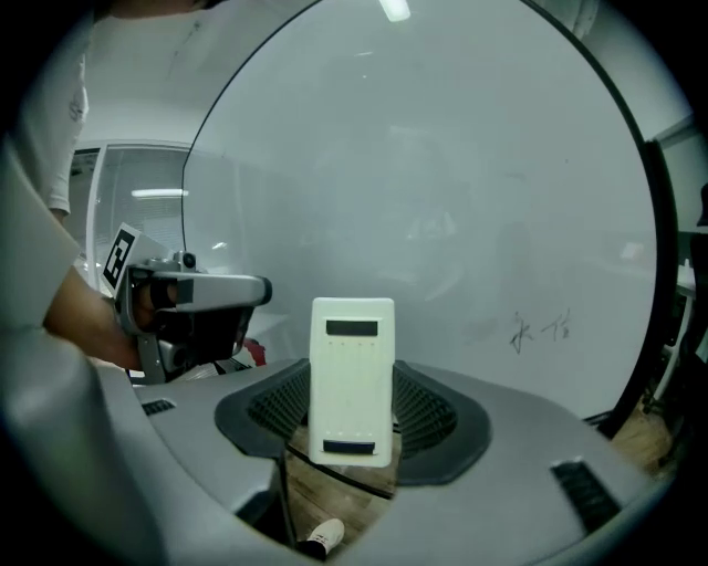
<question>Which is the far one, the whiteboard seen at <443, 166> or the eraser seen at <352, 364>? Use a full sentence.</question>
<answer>Between the whiteboard seen at <443, 166> and the eraser seen at <352, 364>, the greater distance from the camera belongs to the whiteboard.</answer>
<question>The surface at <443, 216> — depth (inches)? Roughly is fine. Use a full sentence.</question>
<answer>The camera is separated from the surface at <443, 216> by 5 inches.</answer>
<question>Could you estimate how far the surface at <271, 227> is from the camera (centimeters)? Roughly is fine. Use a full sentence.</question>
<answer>The surface at <271, 227> sits 23 centimeters from the camera.</answer>
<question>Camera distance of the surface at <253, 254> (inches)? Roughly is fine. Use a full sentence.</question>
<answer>The camera sees the surface at <253, 254> at a depth of 10 inches.</answer>
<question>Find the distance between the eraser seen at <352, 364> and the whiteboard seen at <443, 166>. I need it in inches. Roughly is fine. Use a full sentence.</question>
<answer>The estimated distance from the whiteboard seen at <443, 166> to the eraser seen at <352, 364> is 7 inches.</answer>
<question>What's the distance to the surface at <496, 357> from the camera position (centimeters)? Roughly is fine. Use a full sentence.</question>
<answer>From the viewpoint of this photo, the surface at <496, 357> is 14 centimeters away.</answer>
